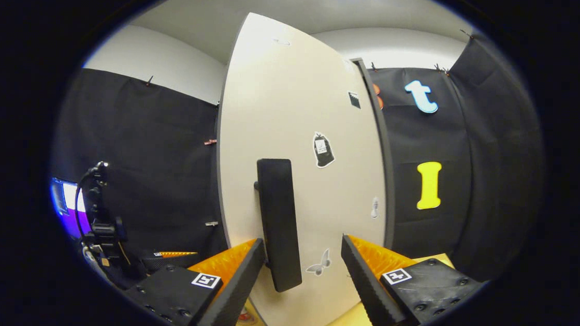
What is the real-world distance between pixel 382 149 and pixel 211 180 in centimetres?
111.3

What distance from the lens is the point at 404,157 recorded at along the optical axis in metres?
0.700

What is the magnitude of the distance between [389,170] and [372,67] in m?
0.934

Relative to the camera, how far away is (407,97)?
0.695 metres

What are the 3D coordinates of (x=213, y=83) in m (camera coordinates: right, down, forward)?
(-0.784, -0.912, 1.373)

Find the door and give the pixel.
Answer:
(296,130)

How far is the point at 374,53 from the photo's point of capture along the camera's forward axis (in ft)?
2.729

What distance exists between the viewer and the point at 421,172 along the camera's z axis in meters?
0.655

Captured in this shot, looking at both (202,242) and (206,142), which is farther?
(206,142)

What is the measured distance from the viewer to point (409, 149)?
688mm

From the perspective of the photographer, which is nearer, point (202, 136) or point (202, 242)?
point (202, 242)

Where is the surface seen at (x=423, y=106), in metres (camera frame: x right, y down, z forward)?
(0.739, -0.362, 0.651)

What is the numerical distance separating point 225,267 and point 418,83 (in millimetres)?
1174

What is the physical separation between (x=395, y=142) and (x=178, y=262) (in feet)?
4.912

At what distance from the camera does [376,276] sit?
0.065 m

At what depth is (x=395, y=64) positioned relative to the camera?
753 millimetres

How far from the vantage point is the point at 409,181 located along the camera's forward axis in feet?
2.230

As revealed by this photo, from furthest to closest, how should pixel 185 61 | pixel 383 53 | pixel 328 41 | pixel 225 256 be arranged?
pixel 185 61 → pixel 328 41 → pixel 383 53 → pixel 225 256
